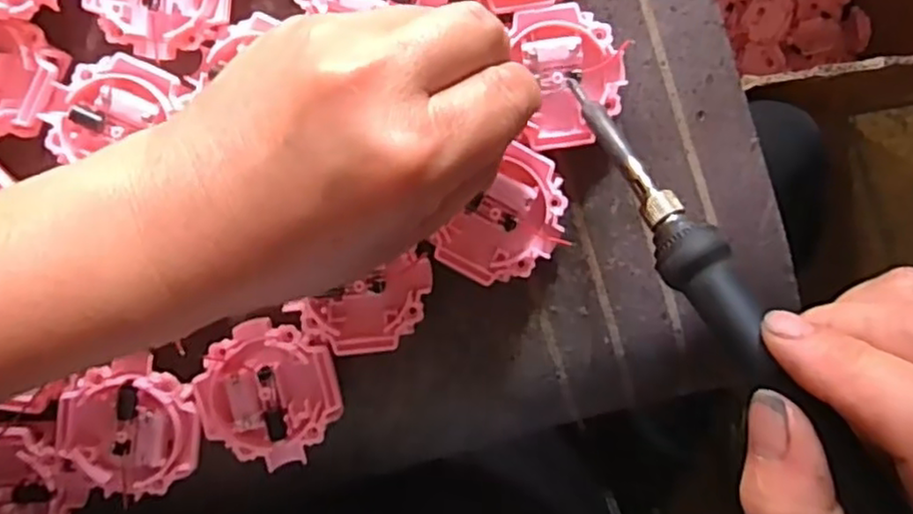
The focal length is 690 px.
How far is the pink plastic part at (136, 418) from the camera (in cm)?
26.3
